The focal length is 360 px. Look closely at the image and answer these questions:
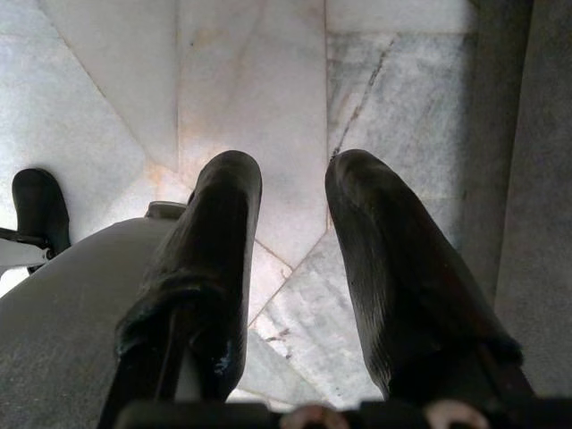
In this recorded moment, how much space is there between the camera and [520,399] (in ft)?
0.208

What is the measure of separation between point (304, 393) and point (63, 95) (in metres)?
0.685

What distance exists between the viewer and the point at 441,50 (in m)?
0.638

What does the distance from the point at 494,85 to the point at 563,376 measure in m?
0.365

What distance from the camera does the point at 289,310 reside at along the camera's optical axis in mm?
679

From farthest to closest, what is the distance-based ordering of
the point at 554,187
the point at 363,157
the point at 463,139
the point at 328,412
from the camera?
the point at 463,139, the point at 554,187, the point at 363,157, the point at 328,412

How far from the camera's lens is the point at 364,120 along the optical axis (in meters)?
0.637

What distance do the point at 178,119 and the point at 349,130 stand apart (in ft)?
0.965

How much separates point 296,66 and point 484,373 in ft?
2.003

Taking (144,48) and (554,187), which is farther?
(144,48)

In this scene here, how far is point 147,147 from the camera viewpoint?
1.985ft

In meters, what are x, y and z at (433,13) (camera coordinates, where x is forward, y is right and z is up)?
(0.631, 0.262, 0.342)

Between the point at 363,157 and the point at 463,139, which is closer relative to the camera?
the point at 363,157

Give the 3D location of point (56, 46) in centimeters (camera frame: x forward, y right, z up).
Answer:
(57.5, -35.9, 25.7)

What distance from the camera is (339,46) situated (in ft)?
2.033

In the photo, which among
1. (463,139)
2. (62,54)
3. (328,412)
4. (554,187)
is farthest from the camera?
(463,139)

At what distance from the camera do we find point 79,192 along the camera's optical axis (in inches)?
23.76

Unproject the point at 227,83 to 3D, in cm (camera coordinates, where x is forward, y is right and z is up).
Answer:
(60.6, -9.4, 21.0)

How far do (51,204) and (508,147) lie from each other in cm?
67.5

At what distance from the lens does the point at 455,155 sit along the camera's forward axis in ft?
2.157

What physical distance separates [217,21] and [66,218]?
41.2 centimetres

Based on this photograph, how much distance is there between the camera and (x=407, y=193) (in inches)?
2.92

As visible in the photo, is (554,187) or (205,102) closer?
(554,187)
